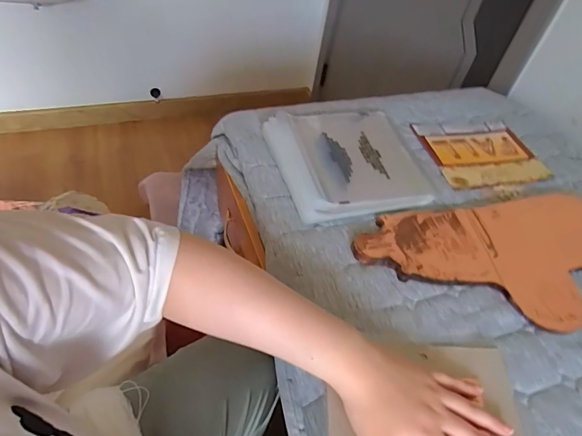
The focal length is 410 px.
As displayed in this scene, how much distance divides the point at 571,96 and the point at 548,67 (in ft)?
0.277

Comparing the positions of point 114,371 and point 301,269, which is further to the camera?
point 114,371

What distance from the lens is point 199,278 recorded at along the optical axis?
15.18 inches

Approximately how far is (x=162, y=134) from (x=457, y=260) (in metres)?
1.388

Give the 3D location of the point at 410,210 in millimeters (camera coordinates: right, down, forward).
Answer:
(169, -11, 577)

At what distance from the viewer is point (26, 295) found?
0.904ft

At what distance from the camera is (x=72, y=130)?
5.151ft

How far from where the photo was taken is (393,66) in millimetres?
2012

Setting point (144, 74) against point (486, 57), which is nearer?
point (486, 57)

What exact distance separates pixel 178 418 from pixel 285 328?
0.278 metres

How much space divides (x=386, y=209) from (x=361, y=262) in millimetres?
101

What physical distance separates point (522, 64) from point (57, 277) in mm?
1068

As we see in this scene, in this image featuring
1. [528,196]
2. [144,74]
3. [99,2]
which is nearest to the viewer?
[528,196]

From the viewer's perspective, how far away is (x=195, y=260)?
0.391m

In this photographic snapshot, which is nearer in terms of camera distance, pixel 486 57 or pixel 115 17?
pixel 486 57

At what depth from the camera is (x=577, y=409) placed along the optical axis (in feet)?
1.394

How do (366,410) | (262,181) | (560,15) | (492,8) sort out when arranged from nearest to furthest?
(366,410) < (262,181) < (560,15) < (492,8)

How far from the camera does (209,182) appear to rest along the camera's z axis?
79.6cm

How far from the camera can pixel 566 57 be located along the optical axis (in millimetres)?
899

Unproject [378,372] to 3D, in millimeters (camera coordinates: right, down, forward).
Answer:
(81, 142, 376)

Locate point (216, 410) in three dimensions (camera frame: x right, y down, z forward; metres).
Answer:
(-0.103, 0.264, 0.561)

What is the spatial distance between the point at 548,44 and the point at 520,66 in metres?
0.075

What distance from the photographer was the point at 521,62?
97.4 centimetres
